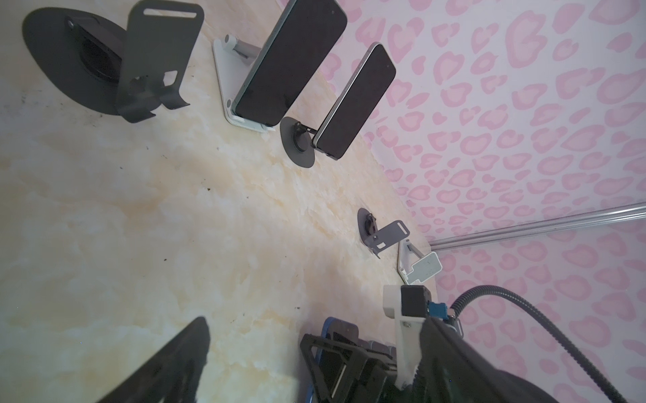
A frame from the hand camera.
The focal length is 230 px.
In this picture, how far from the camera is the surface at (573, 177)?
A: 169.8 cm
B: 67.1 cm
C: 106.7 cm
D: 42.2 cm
B
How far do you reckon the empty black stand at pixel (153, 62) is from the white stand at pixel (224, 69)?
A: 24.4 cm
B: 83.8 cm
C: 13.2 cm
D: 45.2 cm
C
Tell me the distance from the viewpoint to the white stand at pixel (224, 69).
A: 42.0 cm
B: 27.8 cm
B
